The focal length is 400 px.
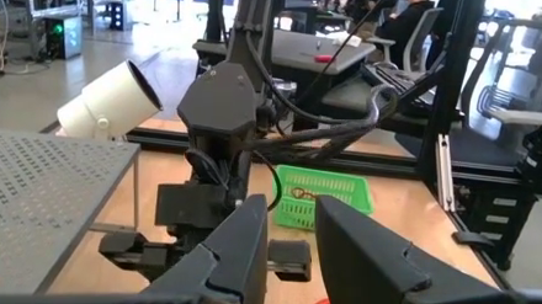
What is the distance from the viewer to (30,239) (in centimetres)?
31.8

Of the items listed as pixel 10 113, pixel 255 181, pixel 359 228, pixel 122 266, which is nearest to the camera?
pixel 359 228

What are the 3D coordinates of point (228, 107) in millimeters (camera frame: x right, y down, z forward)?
(-34, -35, 315)

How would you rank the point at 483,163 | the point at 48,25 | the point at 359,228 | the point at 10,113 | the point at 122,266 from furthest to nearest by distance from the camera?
the point at 48,25
the point at 10,113
the point at 483,163
the point at 122,266
the point at 359,228

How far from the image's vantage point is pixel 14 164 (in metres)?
0.42

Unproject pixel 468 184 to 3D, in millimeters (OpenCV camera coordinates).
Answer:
(392, 63, 807)

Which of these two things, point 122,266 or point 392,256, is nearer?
point 392,256

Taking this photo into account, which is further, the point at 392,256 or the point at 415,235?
the point at 415,235

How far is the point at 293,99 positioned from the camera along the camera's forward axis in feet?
3.60

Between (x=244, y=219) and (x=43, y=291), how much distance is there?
0.27 meters

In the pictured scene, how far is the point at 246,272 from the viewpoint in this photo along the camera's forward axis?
0.214 feet

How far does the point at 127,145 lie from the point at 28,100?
3.18 meters

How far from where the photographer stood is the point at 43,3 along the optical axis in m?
4.22

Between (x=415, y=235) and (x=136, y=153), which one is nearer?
(x=136, y=153)

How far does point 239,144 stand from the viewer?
0.33 metres

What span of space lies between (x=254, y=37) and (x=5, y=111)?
310.5 centimetres

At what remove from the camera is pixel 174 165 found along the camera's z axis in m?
0.75

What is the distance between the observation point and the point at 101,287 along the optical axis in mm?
459

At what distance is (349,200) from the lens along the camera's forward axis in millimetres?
669

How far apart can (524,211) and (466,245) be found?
29.6cm

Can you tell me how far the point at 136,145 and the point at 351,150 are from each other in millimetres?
521

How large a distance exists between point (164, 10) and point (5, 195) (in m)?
4.79

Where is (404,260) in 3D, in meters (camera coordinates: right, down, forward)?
(0.023, 0.018, 0.069)
